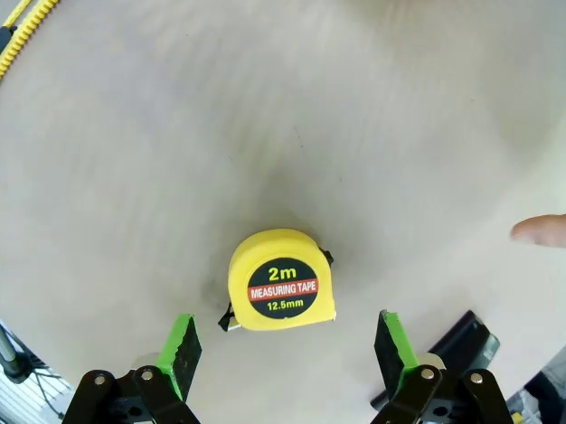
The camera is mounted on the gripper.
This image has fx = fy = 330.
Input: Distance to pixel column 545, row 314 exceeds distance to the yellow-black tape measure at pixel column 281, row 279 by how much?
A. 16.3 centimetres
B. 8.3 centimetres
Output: B
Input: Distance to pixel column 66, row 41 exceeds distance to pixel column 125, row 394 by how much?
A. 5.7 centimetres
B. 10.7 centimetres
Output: A
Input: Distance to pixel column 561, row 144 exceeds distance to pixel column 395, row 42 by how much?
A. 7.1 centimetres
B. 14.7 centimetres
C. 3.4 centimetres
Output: C
